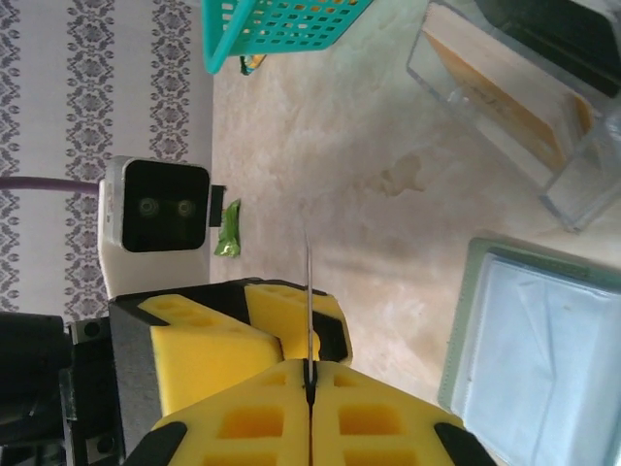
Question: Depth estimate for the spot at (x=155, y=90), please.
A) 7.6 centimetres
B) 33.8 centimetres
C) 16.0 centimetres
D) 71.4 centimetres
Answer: D) 71.4 centimetres

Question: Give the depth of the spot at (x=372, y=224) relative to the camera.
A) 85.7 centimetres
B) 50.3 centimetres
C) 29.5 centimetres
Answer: C) 29.5 centimetres

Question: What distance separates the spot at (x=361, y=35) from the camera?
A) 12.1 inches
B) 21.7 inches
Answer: A) 12.1 inches

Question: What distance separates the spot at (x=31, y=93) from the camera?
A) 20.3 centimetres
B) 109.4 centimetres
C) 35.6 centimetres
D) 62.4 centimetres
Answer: D) 62.4 centimetres

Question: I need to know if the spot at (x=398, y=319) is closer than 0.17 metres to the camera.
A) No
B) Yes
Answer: A) No

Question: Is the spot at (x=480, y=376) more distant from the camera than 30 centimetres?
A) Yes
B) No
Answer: B) No

